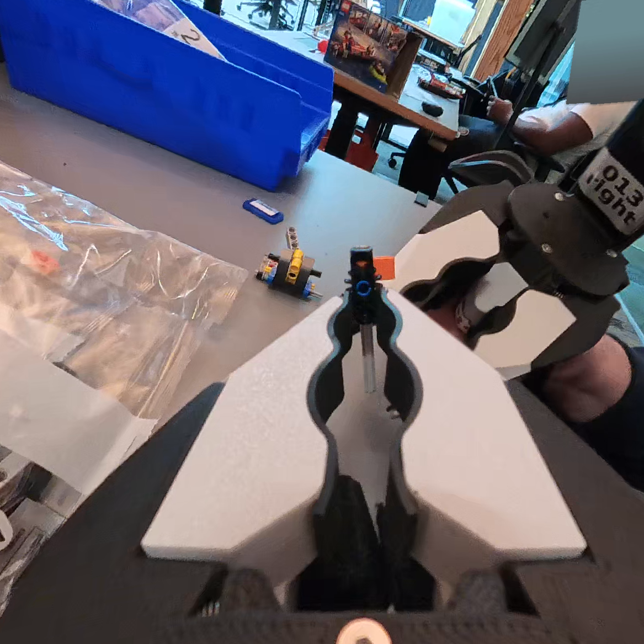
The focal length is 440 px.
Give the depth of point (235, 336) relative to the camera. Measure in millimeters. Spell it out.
Two hundred ninety-five millimetres.
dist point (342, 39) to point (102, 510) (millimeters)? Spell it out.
One thousand seven hundred fifty-eight millimetres.
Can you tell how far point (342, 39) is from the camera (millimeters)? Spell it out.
One thousand five hundred thirty-two millimetres.
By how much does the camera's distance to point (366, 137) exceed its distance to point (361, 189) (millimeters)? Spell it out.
One thousand eight hundred seventy-two millimetres.
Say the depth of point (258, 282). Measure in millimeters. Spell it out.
Three hundred fifty-two millimetres.
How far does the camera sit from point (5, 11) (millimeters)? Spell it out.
Four hundred twenty-nine millimetres.
